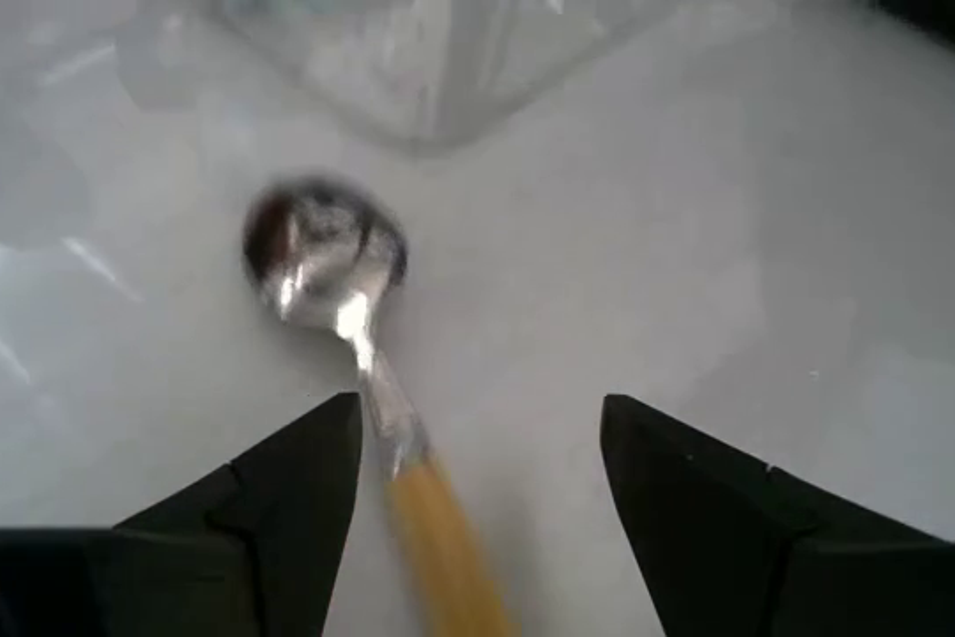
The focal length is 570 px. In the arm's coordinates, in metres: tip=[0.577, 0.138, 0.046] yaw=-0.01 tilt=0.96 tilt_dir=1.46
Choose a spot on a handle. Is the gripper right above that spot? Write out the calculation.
Handle: at (435, 533)
Spot straight below the gripper: (450, 480)
Gap right in the image: about -0.004 m
Gap up in the image: about -0.013 m
Image right, in the arm's axes = (cos(yaw), sin(yaw)) = (cos(-0.01), sin(-0.01)) = (1.000, -0.010)
Image up, in the arm's axes = (-sin(yaw), cos(yaw)) = (0.010, 1.000)
Move = gap right * image right + gap up * image up = -0.004 * (1.000, -0.010) + (-0.013) * (0.010, 1.000) = (-0.004, -0.013) m
Target = tip + move = (0.577, 0.138) + (-0.004, -0.013) = (0.573, 0.125) m
Distance to move = sqrt((-0.004)^2 + (-0.013)^2) = 0.014 m
Lined up (within 0.02 m)? 0.014 < 0.02, so yes
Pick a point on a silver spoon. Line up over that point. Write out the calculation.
Silver spoon: at (322, 239)
Spot straight below the gripper: (450, 480)
Gap right in the image: about -0.038 m
Gap up in the image: about 0.062 m
Image right, in the arm's axes = (cos(yaw), sin(yaw)) = (cos(-0.01), sin(-0.01)) = (1.000, -0.010)
Image up, in the arm's axes = (-sin(yaw), cos(yaw)) = (0.010, 1.000)
Move = gap right * image right + gap up * image up = -0.038 * (1.000, -0.010) + 0.062 * (0.010, 1.000) = (-0.037, 0.062) m
Target = tip + move = (0.577, 0.138) + (-0.037, 0.062) = (0.540, 0.200) m
Distance to move = sqrt((-0.037)^2 + 0.062^2) = 0.072 m
Lined up to begin with (within 0.02 m)? 0.072 >= 0.02, so no
